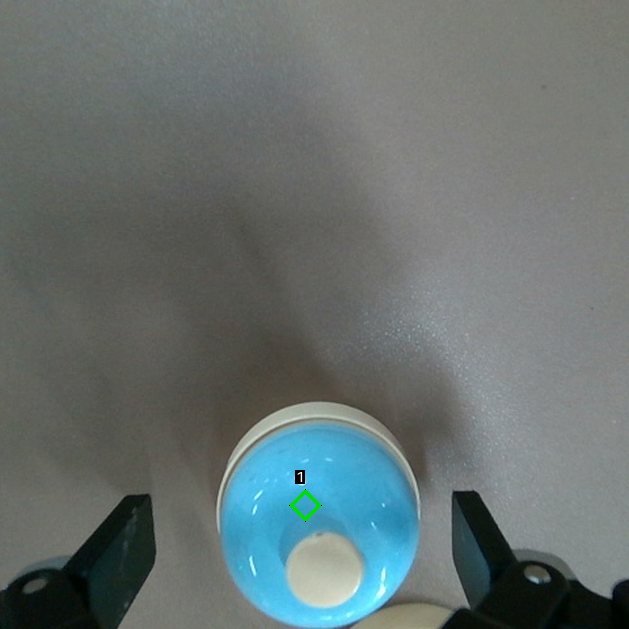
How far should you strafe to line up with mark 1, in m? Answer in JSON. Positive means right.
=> {"right_m": 0.003}
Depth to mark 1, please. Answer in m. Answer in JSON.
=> {"value_m": 0.129}
